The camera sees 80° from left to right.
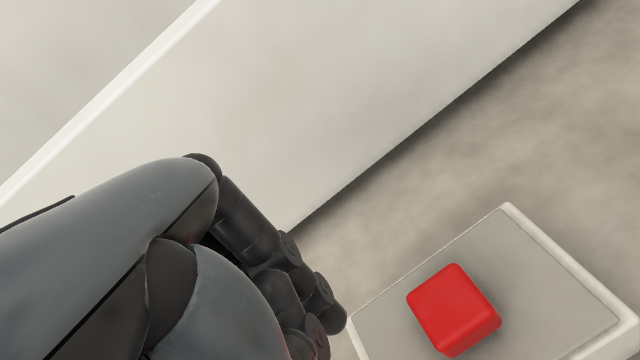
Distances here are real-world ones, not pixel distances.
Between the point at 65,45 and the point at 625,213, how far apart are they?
2.781 ft

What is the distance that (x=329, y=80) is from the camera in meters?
0.41

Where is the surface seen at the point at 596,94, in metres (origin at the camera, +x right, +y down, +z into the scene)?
(0.299, -0.093, 0.413)

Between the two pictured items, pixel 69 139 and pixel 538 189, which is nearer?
pixel 69 139

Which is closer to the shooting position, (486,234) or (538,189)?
(486,234)

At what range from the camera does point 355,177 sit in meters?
0.51

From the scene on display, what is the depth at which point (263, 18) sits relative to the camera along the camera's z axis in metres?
0.35

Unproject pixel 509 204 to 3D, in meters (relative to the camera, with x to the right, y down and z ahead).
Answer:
(0.158, 0.020, 0.318)

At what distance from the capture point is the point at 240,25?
1.154 feet

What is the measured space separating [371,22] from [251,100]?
0.484 feet

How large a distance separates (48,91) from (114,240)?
0.82 metres

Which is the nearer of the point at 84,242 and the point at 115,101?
the point at 84,242

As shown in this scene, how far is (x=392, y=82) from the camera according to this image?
0.44 m

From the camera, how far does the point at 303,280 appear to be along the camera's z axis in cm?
15.4

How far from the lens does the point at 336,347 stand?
423mm

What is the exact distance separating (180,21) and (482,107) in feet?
1.21

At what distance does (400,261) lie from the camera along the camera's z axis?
1.432 ft

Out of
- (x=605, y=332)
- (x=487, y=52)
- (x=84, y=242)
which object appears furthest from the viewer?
(x=487, y=52)

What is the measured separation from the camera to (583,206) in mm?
361

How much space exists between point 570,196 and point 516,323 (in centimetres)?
17.4

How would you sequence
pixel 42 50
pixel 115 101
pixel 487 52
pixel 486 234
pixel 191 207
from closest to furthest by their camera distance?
pixel 191 207 < pixel 486 234 < pixel 115 101 < pixel 487 52 < pixel 42 50

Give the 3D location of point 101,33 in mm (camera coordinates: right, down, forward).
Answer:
(-395, -265, 690)

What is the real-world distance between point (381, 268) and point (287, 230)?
0.485ft
